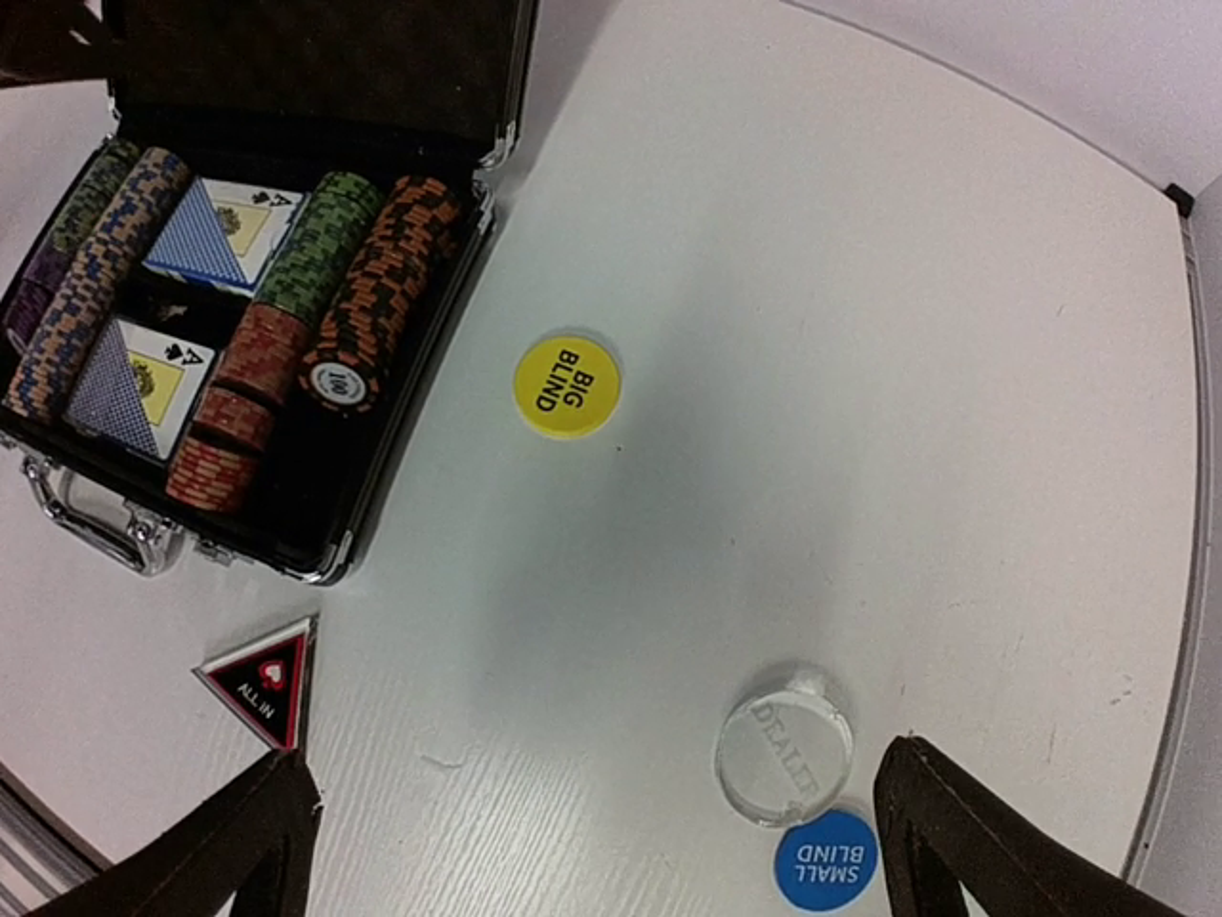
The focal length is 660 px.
> Need depth of the yellow disc seen at (x=568, y=383) from the camera. Answer in a sentence.
Its depth is about 0.308 m.
> Tell me how wide the yellow disc seen at (x=568, y=383) is. Tell me briefly.
Somewhere near 0.051 m.
> Any idea how far the case handle seen at (x=86, y=522) is from the yellow disc seen at (x=568, y=383)? Tell me briefly.
About 0.272 m apart.
> Need depth of the case handle seen at (x=86, y=522) from the camera. Answer in a sentence.
The camera is 0.280 m from the case handle seen at (x=86, y=522).
